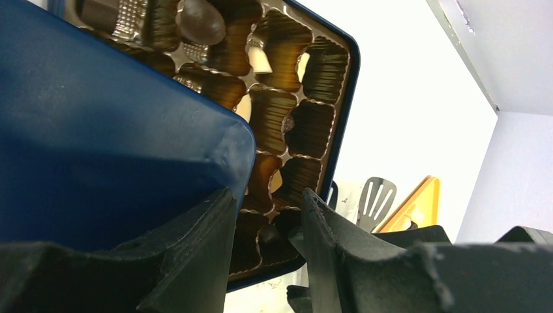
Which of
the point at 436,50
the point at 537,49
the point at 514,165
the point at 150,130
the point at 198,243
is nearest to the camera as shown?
the point at 198,243

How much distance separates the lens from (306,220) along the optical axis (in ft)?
0.391

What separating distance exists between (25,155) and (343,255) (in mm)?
102

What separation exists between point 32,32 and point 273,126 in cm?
14.1

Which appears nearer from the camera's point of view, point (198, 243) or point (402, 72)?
point (198, 243)

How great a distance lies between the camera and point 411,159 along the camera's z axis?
1.521ft

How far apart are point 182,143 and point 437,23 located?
0.443m

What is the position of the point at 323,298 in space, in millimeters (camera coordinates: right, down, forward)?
(13, 38, 77)

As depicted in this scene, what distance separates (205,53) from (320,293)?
0.507 feet

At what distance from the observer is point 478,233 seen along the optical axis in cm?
80.4

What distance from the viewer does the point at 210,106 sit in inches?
4.99

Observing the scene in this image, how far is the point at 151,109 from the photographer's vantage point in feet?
0.359

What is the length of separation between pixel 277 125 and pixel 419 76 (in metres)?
0.312

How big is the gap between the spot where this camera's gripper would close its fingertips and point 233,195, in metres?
0.017

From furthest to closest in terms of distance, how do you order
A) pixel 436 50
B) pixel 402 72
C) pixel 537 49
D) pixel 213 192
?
1. pixel 537 49
2. pixel 436 50
3. pixel 402 72
4. pixel 213 192

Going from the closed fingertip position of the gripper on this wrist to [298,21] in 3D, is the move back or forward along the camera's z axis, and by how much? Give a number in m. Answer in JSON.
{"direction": "forward", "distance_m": 0.023}

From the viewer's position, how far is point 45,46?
86 mm

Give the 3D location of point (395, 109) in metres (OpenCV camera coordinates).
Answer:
(0.166, -0.070, 0.387)

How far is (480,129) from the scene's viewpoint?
0.692 m

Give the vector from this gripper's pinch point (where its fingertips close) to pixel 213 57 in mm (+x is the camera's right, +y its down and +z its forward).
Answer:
(-34, -83, 31)

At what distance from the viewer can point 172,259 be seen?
6.6cm

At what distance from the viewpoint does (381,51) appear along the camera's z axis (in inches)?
13.05

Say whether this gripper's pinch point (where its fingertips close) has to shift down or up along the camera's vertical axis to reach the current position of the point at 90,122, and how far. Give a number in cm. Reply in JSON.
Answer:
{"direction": "up", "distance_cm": 3.0}

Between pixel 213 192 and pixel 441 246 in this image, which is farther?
pixel 213 192

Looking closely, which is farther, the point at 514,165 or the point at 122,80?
the point at 514,165

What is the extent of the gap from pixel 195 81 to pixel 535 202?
938 mm

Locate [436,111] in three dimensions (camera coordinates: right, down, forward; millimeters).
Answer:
(280, -84, 485)
